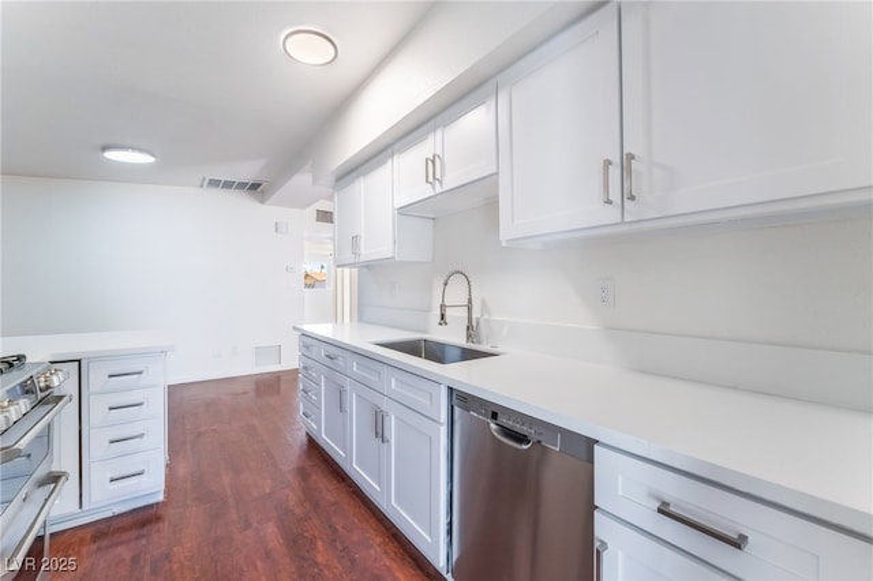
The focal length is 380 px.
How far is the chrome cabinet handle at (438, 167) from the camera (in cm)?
193.4
